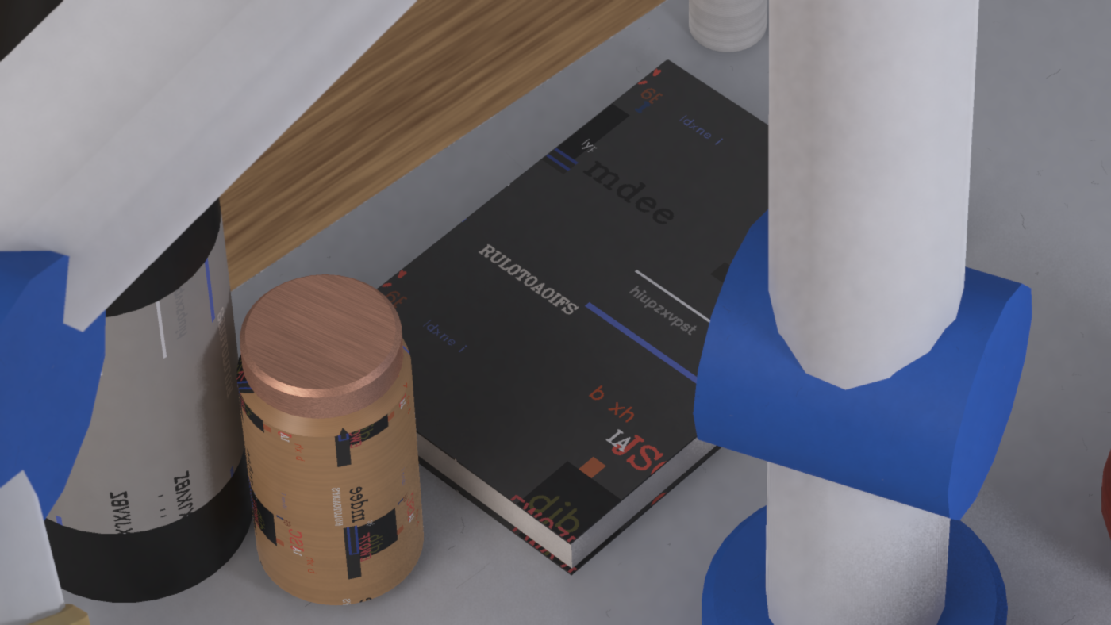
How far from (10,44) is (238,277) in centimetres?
131.1

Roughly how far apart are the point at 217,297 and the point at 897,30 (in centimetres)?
32.4

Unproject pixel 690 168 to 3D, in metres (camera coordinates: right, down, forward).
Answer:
(0.051, -0.055, 1.765)

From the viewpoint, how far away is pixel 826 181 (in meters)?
1.41

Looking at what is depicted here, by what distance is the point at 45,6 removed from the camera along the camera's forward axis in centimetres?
146.6

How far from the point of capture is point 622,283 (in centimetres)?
172.8

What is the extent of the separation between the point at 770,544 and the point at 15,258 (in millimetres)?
511

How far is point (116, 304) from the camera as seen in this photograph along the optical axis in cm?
154.0

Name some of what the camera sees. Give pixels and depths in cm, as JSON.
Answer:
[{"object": "book", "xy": [584, 316], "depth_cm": 171.8}]

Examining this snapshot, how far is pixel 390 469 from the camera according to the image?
160.6 cm

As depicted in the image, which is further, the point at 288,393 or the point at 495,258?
the point at 495,258

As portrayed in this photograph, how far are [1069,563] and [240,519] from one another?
0.30m

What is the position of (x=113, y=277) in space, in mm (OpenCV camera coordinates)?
(-108, -9, 1136)

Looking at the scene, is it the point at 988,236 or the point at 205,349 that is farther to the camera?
the point at 988,236

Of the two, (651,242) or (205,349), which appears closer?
(205,349)

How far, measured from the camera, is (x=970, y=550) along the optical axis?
1622 mm

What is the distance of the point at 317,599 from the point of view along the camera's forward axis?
1648 millimetres

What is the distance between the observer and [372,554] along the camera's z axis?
163.3 cm
